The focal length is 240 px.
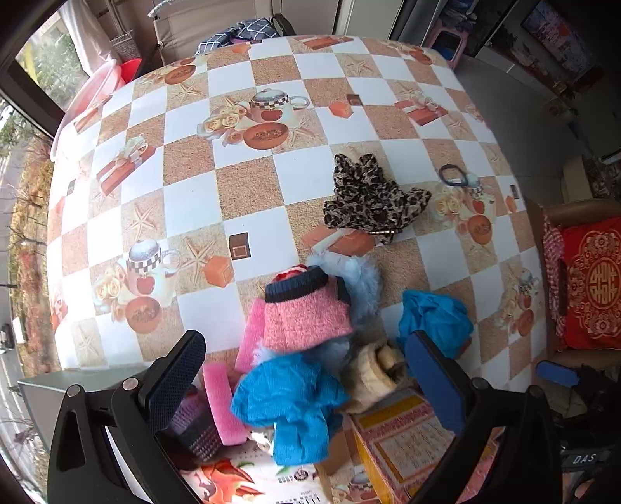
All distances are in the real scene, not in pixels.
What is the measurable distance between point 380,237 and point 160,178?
25.3 cm

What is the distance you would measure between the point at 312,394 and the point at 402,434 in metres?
0.09

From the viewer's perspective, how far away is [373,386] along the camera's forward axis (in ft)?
0.56

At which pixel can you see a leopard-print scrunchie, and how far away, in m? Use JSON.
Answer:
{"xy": [371, 200], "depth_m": 0.215}

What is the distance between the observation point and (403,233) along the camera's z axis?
0.24 meters

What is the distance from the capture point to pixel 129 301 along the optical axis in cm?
21.1

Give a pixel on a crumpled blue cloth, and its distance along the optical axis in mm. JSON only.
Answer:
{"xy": [289, 399], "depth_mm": 138}

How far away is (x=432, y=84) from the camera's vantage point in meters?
0.28

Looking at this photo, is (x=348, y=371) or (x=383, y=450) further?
(x=348, y=371)

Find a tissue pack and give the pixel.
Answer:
(248, 481)

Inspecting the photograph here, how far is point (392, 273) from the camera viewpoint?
0.775 ft

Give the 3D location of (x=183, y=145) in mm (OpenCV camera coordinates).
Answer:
(-146, -144, 236)

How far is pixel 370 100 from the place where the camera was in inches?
10.36

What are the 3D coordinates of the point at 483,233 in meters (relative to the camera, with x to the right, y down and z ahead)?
(0.240, -0.041, 0.252)

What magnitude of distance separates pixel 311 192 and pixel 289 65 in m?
0.22

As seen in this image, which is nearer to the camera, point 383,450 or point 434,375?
point 434,375

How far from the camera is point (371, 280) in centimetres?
19.8

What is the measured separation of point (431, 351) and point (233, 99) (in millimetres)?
335

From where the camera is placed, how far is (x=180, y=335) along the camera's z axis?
21.2 centimetres

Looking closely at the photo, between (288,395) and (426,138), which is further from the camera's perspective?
(426,138)

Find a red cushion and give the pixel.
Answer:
(590, 279)
